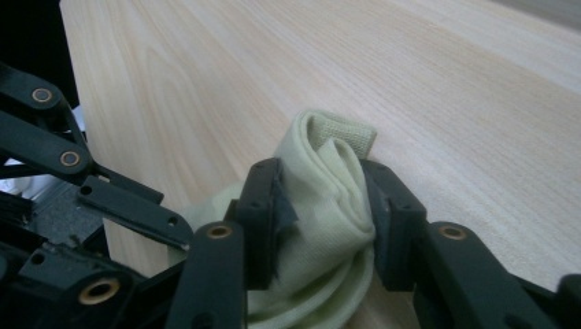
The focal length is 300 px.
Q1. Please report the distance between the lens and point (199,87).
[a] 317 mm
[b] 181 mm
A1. b

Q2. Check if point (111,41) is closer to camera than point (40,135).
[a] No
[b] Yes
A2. a

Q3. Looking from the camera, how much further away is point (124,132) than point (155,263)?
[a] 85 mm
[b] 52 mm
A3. b

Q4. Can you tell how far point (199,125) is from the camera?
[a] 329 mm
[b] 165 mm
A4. b

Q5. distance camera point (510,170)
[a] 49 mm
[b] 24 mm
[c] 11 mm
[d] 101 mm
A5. d

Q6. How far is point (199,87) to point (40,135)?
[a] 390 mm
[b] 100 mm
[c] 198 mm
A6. b

